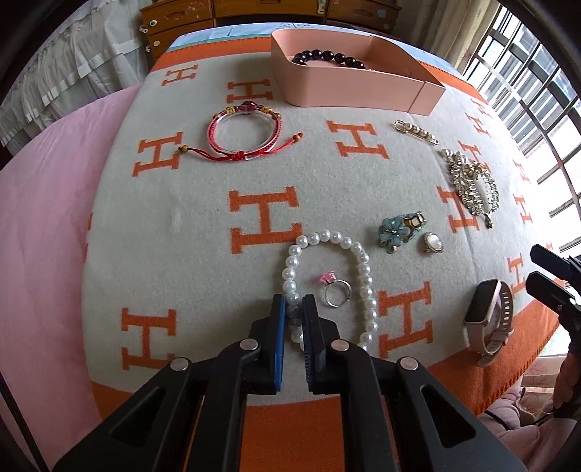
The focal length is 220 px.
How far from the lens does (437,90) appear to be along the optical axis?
0.156 m

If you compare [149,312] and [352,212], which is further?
[352,212]

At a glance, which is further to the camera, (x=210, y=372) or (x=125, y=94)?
(x=125, y=94)

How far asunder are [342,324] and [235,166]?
13.1 centimetres

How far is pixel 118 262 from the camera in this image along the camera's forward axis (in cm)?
12.7

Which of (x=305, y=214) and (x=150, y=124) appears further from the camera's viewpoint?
(x=150, y=124)

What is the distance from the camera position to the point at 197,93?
183mm

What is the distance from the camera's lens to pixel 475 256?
146 millimetres

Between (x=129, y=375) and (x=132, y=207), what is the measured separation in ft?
0.407

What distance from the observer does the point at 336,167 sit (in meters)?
0.159

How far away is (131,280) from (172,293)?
3.5cm

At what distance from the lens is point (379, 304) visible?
0.131 metres

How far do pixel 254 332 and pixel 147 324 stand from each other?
83mm

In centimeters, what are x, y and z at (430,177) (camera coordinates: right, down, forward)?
(12.7, -6.2, 16.6)

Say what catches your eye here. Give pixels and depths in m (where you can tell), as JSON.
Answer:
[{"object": "pink stone", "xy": [336, 289], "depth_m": 0.132}, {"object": "white pearl bracelet", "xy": [341, 241]}, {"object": "oval ring", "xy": [433, 242]}, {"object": "pearl pin", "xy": [416, 131], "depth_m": 0.181}, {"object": "black bead bracelet", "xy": [327, 58]}, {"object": "pink box", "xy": [349, 82], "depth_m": 0.155}]

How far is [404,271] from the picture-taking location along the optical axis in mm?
138

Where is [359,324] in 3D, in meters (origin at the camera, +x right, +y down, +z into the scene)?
(0.043, 0.048, 0.127)

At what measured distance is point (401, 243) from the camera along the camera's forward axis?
0.456 ft
